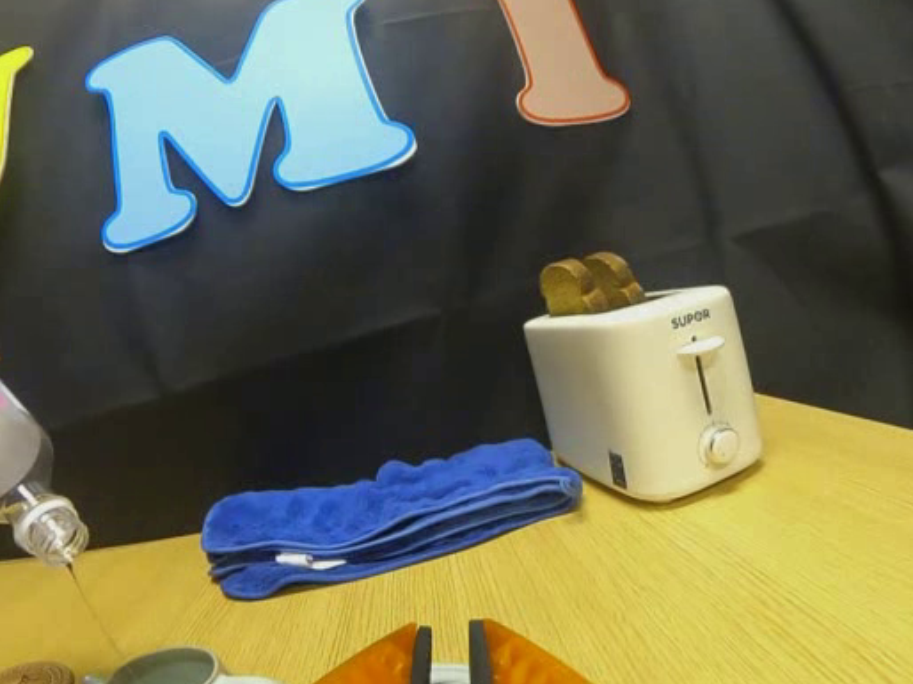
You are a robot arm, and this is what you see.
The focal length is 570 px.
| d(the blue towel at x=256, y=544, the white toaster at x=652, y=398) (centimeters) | 35.0 |
